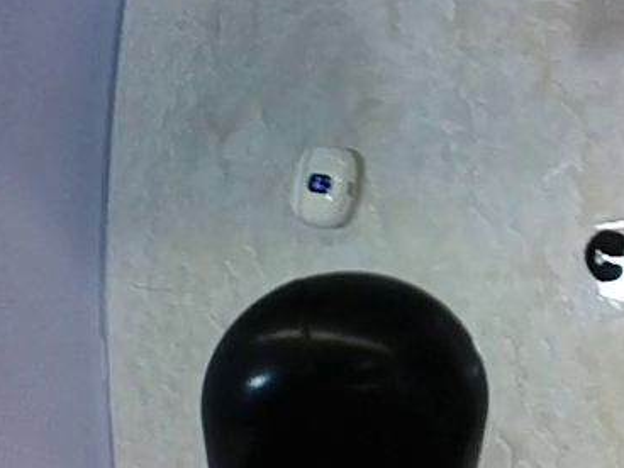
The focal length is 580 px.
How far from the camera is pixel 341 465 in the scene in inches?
2.79

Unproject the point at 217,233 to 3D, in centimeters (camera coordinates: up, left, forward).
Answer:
(0.1, 7.8, 47.4)

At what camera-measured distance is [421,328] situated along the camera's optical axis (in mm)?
70

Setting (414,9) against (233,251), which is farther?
(233,251)

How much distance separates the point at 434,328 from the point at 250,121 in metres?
0.406

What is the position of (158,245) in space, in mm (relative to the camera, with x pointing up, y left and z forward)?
(-11, 145, 534)

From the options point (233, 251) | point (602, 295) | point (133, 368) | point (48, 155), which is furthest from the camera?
point (48, 155)

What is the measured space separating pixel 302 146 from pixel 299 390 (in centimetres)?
35.5

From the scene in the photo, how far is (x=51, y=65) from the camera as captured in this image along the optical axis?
0.602 metres

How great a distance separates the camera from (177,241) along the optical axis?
51.2 cm

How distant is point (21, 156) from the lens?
57.1cm

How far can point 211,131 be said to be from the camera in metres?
0.493

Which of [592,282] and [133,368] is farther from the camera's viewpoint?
[133,368]

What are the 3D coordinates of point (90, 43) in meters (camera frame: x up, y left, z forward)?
(0.231, 0.272, 0.644)

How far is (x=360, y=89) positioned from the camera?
38.5cm

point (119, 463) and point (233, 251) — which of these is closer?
point (233, 251)

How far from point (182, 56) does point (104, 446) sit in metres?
0.435

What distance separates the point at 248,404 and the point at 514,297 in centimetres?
25.7

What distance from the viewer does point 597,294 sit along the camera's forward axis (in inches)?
10.59

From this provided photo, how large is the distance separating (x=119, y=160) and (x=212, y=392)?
570 millimetres

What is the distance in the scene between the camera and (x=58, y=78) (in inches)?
24.03

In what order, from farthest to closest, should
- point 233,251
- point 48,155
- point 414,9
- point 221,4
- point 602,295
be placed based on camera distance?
1. point 48,155
2. point 221,4
3. point 233,251
4. point 414,9
5. point 602,295
